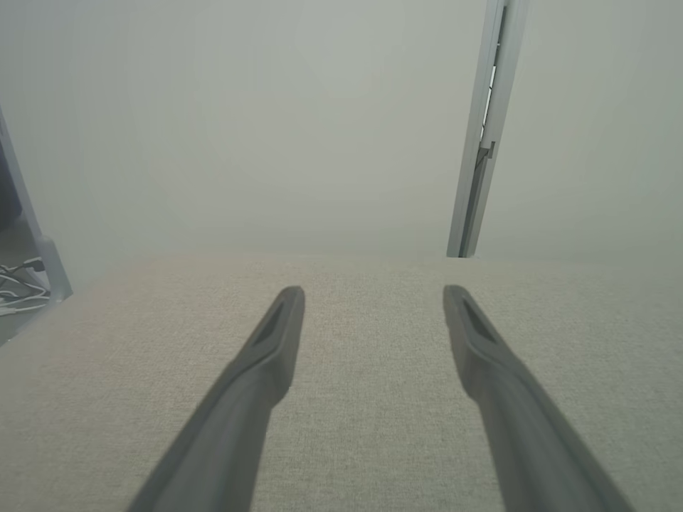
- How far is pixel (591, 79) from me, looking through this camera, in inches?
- 24.0 in.
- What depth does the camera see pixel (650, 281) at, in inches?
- 16.8 in.
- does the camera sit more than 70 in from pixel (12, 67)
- No.
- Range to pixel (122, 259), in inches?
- 34.6 in.
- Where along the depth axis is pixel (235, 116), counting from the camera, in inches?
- 27.6 in.
